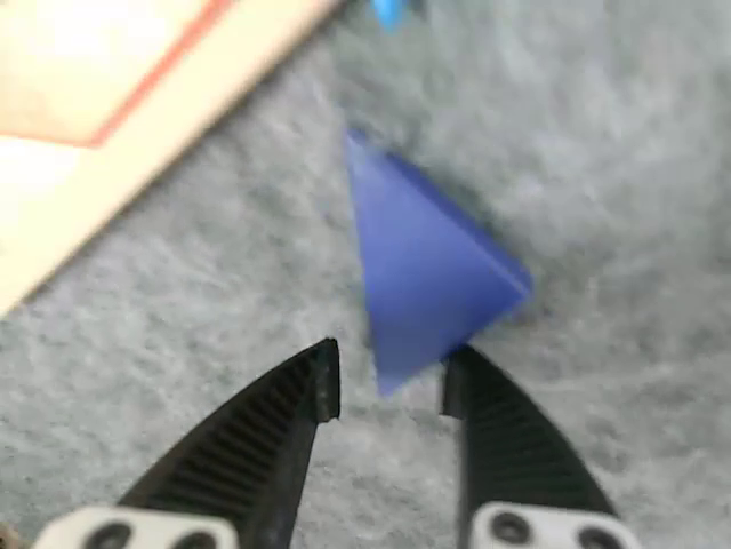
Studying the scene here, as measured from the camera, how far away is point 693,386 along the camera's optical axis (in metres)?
0.123

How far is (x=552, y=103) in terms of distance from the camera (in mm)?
94

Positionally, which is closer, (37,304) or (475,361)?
(475,361)

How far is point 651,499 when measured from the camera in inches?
5.64

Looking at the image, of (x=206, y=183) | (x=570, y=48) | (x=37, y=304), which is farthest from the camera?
(x=37, y=304)

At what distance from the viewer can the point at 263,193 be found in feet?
0.364

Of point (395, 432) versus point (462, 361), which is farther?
point (395, 432)

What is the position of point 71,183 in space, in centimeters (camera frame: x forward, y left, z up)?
(10.9, 6.5, 1.9)

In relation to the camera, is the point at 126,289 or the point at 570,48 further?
the point at 126,289

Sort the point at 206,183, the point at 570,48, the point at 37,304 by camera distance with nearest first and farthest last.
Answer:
the point at 570,48
the point at 206,183
the point at 37,304

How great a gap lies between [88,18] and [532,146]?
3.27 inches

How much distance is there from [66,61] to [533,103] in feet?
0.281

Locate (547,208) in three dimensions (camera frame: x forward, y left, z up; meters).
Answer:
(0.105, -0.035, 0.013)

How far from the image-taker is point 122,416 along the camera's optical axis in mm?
156

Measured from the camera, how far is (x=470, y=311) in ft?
0.351

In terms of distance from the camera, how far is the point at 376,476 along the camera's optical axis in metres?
0.154

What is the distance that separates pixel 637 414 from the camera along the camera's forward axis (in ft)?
0.423

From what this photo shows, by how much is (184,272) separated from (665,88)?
4.25 inches

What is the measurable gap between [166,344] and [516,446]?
0.094 metres

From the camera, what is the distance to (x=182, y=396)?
0.148 m

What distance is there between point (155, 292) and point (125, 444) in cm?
6.4

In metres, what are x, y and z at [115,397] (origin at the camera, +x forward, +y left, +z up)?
(0.152, 0.076, -0.036)

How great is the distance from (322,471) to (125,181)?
0.100m
